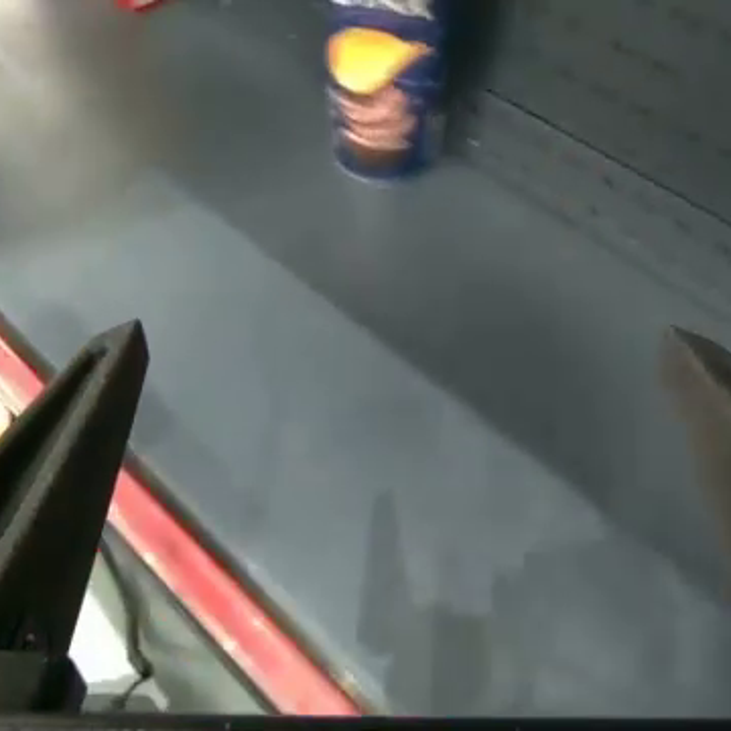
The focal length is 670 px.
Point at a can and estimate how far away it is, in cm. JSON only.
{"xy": [386, 63], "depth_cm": 37.1}
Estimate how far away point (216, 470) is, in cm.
34.4
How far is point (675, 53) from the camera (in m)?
0.33
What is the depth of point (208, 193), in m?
0.43
